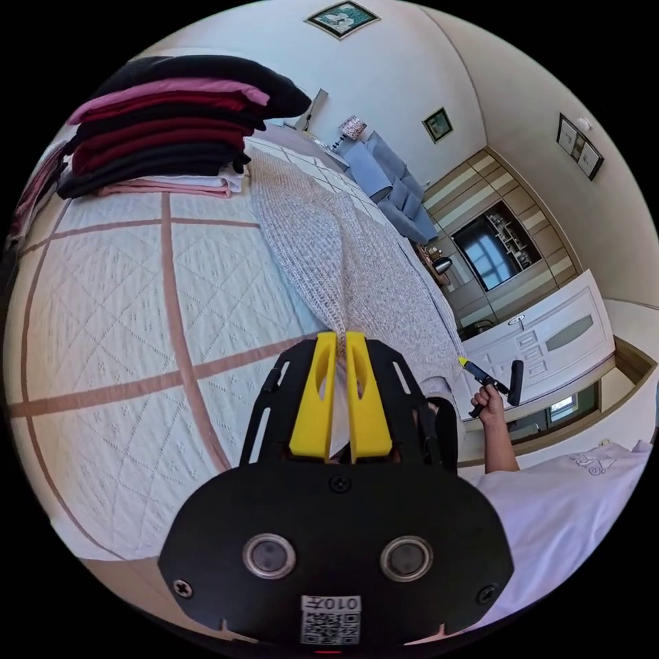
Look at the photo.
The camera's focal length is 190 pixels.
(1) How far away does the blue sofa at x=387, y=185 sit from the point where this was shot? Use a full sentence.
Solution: Seen from the camera, the blue sofa at x=387, y=185 lies at a depth of 60.2 inches.
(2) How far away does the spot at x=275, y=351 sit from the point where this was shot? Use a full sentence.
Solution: Seen from the camera, the spot at x=275, y=351 lies at a depth of 8.0 inches.
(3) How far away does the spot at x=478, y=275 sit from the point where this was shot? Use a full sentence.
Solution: Seen from the camera, the spot at x=478, y=275 lies at a depth of 115.7 inches.
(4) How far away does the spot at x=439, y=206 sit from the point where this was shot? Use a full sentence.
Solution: Seen from the camera, the spot at x=439, y=206 lies at a depth of 119.5 inches.
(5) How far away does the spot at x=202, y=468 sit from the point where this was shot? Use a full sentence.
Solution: Seen from the camera, the spot at x=202, y=468 lies at a depth of 4.3 inches.
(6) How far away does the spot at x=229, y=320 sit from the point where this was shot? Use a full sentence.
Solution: Seen from the camera, the spot at x=229, y=320 lies at a depth of 7.1 inches.
